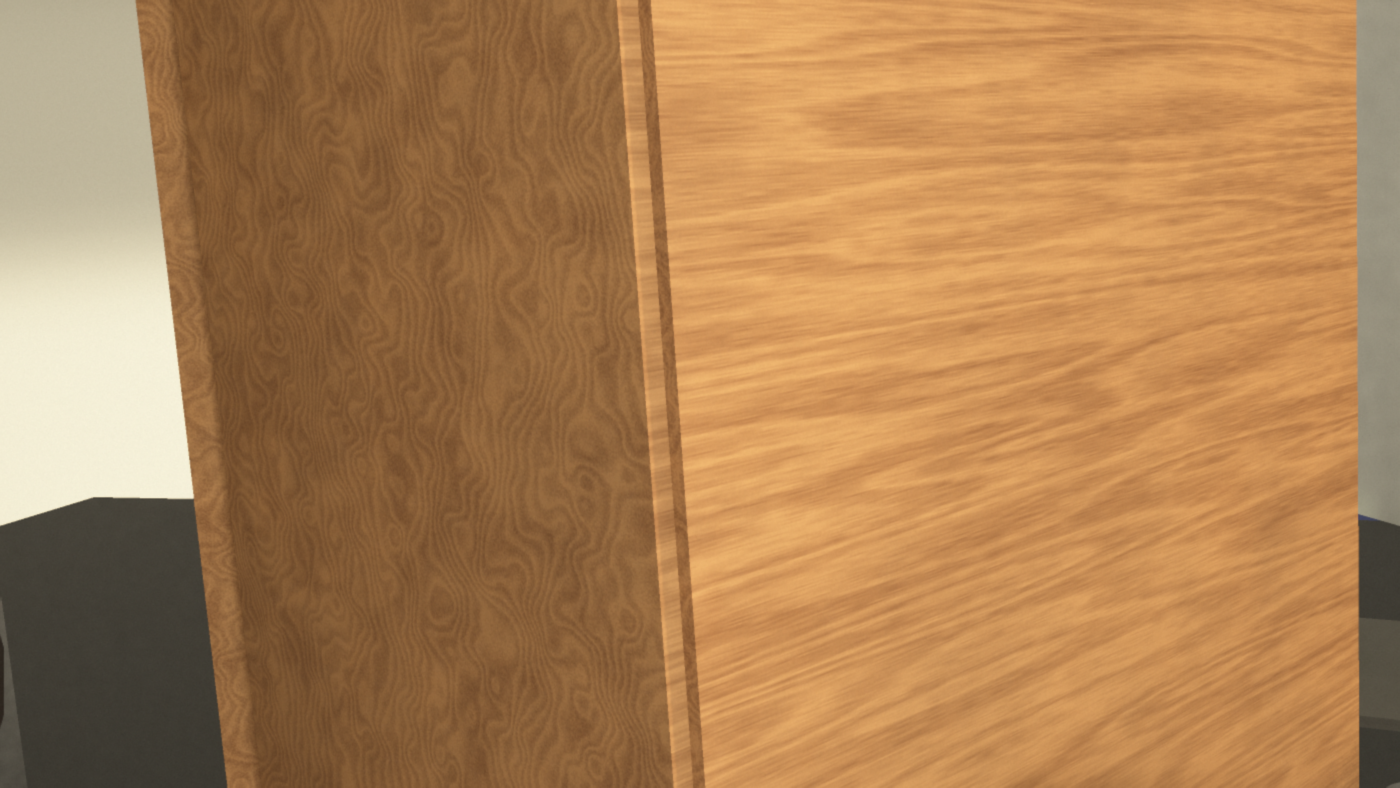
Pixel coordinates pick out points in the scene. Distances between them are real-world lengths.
Q1. How far is it from the point at (1275, 780) over to the point at (609, 202)? A rough figure will do.
A1. I'd say 12 in.

Q2. What's the distance to the point at (1387, 497) from the camera position? A rough figure will do.
A2. Depth: 179 in.

Q3. Which sits further from the lens, the point at (927, 644) or the point at (1192, 93)?
A3. Probably the point at (1192, 93).

Q4. Judging by depth only, is the point at (1278, 754) nearer to the viewer than the point at (609, 202)? (Y/N)
A4. N

Q5. Which object lies further away from the lens, the point at (212, 712) or the point at (1275, 780)?
A5. Looks like the point at (212, 712).

Q6. Estimate, in the real 3D scene, the distance from the point at (212, 712) to the point at (927, 644). A rough figure will do.
A6. 138 in

Q7. Estimate the true distance between the point at (1192, 93) and the point at (1387, 497). A rough figure will do.
A7. Roughly 181 in in a straight line.

